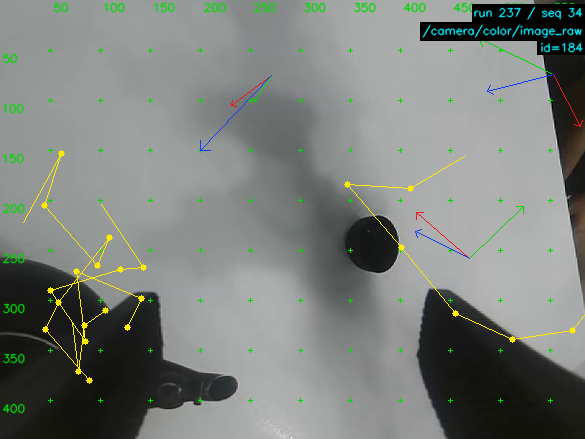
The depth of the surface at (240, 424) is 0.371 m.
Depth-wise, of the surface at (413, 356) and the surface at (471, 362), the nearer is the surface at (471, 362).
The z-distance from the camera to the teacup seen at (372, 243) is 0.421 m.
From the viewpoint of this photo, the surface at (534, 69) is 0.576 m away.
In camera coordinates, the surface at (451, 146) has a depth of 0.500 m.
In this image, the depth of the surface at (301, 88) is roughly 0.421 m.
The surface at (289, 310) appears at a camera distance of 0.399 m.
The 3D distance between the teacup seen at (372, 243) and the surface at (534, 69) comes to 0.289 m.
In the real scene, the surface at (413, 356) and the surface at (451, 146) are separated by 0.179 m, point to point.
